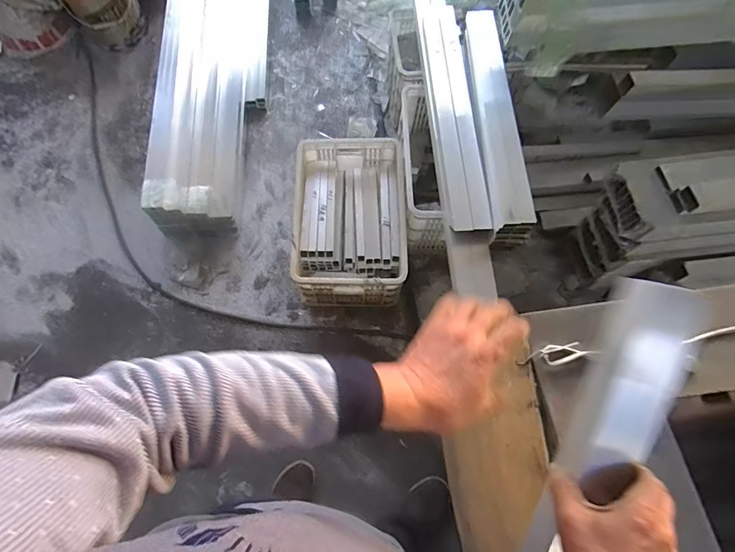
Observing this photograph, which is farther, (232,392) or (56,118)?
(56,118)

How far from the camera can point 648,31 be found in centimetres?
117.2

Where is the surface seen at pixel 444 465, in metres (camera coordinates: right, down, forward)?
(0.211, 0.538, 1.233)

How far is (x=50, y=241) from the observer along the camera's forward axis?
1.389 m

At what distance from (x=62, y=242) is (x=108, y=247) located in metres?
0.145

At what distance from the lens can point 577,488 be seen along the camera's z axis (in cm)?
45.1

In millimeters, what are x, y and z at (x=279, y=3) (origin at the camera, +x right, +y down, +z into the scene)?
(-396, -1209, 1804)

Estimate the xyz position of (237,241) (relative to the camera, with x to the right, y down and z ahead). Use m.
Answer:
(-0.467, -0.123, 1.443)

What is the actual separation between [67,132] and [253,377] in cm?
176.3

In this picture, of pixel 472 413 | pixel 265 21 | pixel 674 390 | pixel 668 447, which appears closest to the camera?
pixel 472 413

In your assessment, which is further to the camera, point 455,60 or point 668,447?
point 455,60

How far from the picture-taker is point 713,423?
2.155 feet

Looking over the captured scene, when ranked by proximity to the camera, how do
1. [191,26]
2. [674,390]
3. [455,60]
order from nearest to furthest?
[674,390], [455,60], [191,26]

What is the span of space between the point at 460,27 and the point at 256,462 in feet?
4.995

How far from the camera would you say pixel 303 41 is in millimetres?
1765

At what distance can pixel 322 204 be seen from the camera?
1.320m

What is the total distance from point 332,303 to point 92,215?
36.29 inches

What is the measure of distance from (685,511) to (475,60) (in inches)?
46.84

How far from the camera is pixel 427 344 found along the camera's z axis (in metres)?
0.421

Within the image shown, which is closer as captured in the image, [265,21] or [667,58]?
[667,58]

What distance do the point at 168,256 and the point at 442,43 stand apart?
1168 mm

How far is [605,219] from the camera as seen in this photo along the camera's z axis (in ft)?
4.078

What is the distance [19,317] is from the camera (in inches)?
52.82
